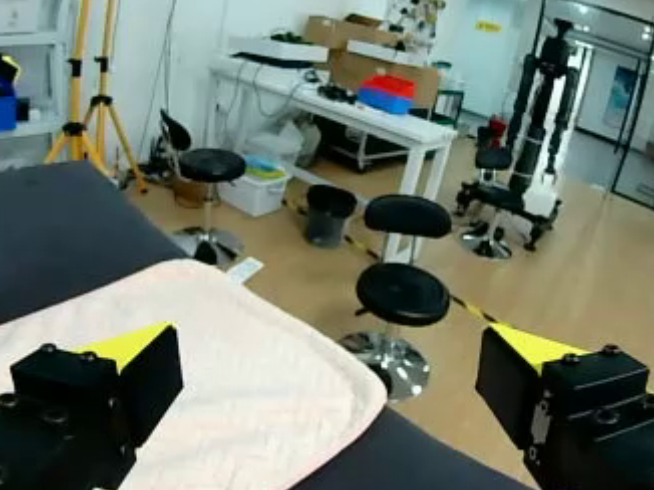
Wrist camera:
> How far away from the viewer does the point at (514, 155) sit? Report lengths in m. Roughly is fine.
2.51 m
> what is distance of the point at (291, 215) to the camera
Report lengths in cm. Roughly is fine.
235 cm
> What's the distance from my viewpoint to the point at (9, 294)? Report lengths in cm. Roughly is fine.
43 cm
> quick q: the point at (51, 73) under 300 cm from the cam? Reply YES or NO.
YES
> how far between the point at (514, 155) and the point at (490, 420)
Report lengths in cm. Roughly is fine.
182 cm
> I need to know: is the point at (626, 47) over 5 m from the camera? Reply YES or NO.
NO
